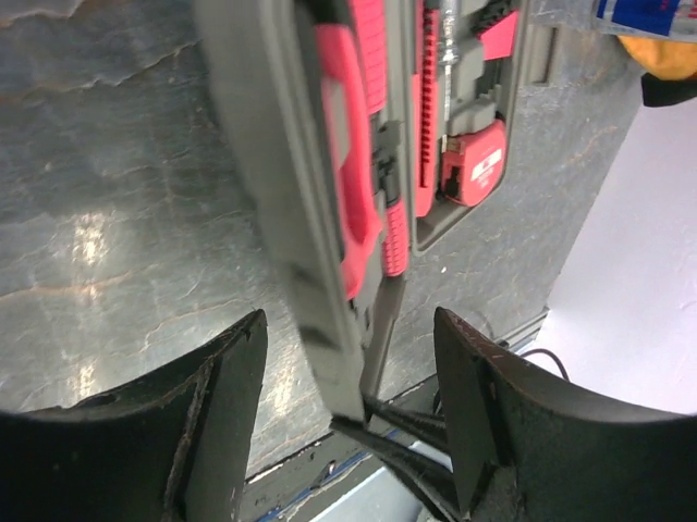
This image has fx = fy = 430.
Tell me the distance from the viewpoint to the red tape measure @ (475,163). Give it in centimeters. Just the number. 27.8
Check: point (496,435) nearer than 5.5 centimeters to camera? no
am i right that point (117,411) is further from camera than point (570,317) no
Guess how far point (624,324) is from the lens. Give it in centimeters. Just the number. 75.6
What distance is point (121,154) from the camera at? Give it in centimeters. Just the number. 15.4
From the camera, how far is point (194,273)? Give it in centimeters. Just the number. 20.0
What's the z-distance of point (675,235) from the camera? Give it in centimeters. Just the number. 68.9
